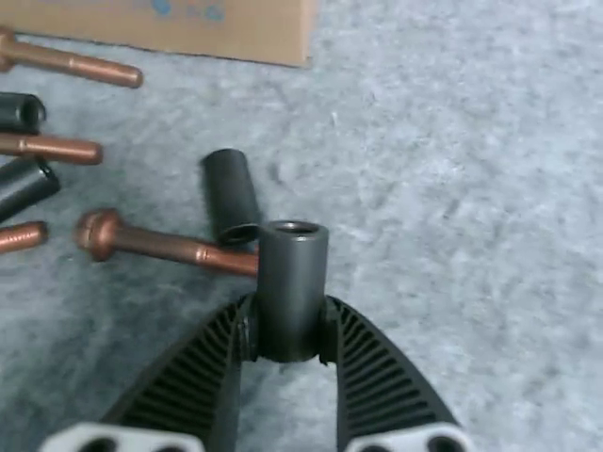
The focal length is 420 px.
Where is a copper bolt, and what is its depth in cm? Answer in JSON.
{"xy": [15, 52], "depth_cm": 19.2}
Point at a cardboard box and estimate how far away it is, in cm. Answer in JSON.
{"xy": [256, 30], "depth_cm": 17.9}
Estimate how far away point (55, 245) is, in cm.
16.6
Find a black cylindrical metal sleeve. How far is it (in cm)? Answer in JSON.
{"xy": [294, 247], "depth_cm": 11.1}
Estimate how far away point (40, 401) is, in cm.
14.4
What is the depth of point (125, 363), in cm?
14.9
